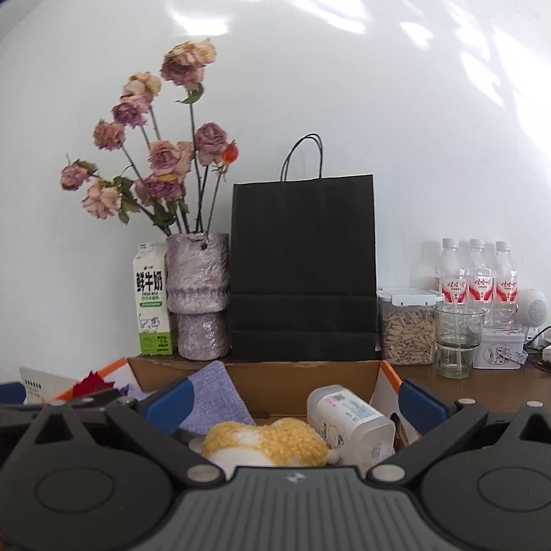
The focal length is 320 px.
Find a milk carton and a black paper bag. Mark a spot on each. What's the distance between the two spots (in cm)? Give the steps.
Milk carton: at (156, 339), depth ≈ 61.1 cm
Black paper bag: at (302, 240), depth ≈ 52.9 cm
Offset across the image ≈ 35.3 cm
Depth offset = 61.1 − 52.9 = 8.2 cm
Total distance = √(offset across the image² + depth offset²) = √(35.3² + 8.2²) = 36.2 cm
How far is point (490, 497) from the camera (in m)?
0.04
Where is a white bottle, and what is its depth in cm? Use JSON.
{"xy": [450, 270], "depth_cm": 55.2}
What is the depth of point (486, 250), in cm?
55.1
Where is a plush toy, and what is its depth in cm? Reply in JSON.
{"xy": [288, 442], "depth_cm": 22.8}
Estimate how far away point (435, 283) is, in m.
0.57
